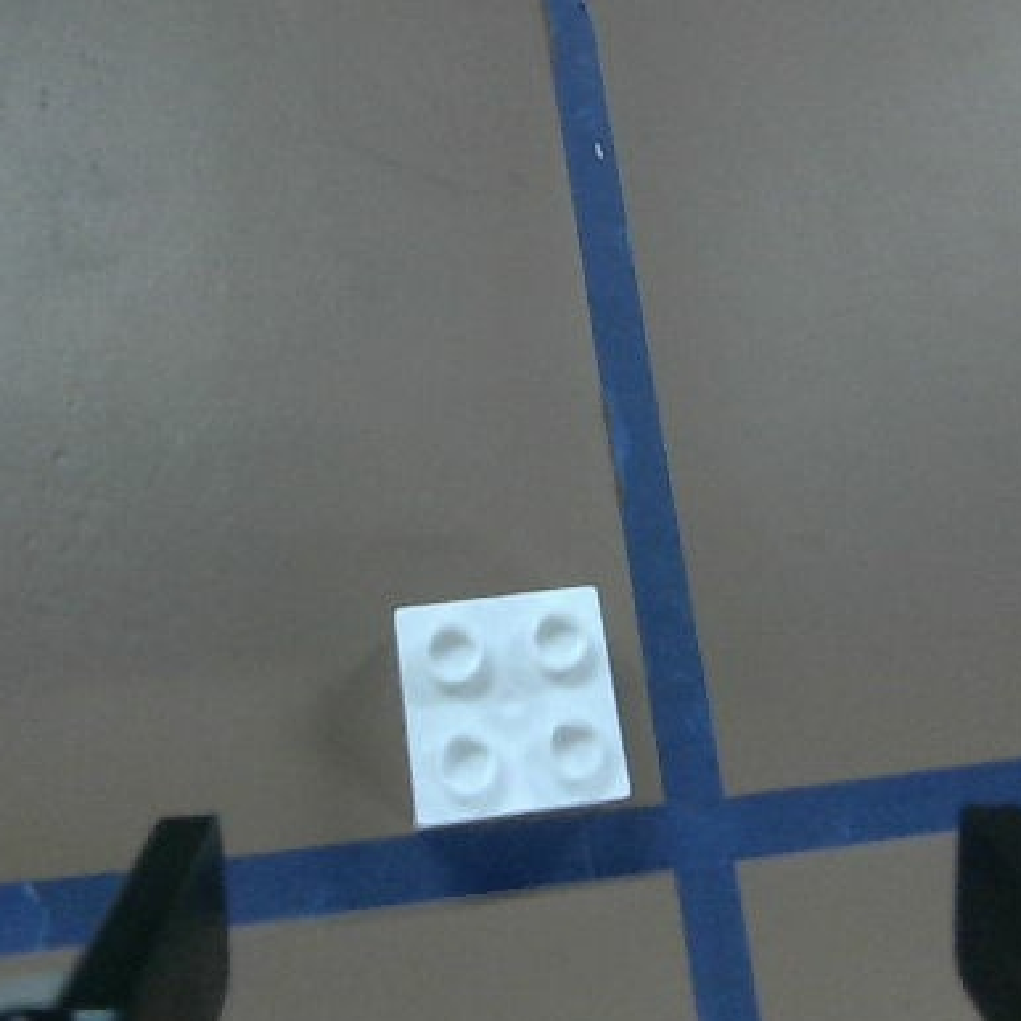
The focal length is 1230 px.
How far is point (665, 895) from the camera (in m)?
0.20
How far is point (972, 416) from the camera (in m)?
0.23
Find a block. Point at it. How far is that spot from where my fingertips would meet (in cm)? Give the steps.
Where the fingertips would meet: pixel (582, 844), depth ≈ 16.0 cm
Block: pixel (514, 726), depth ≈ 18.2 cm
Ahead = object depth - fingertip depth = 18.2 - 16.0 = 2.2 cm
Right of the fingertips ≈ -0.8 cm
Down from the fingertips ≈ -1.0 cm
Straight-line distance = √(ahead² + right² + down²) = √(2.2² + (-0.8)² + (-1.0)²) = 2.5 cm
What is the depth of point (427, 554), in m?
0.21
